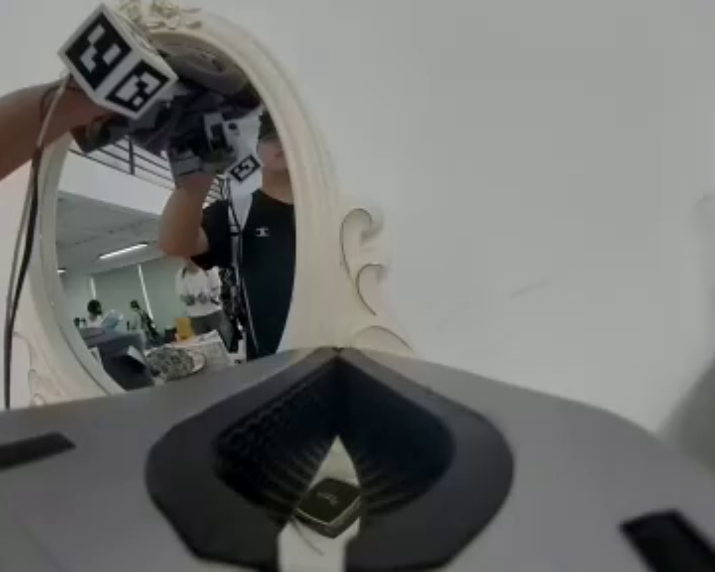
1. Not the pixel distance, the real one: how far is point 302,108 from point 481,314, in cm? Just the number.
31.8
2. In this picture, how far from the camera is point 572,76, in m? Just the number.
0.319
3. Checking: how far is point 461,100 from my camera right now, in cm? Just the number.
31.3
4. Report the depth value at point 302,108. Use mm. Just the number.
299
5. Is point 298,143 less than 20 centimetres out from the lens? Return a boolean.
false
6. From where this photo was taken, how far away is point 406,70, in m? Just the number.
0.303
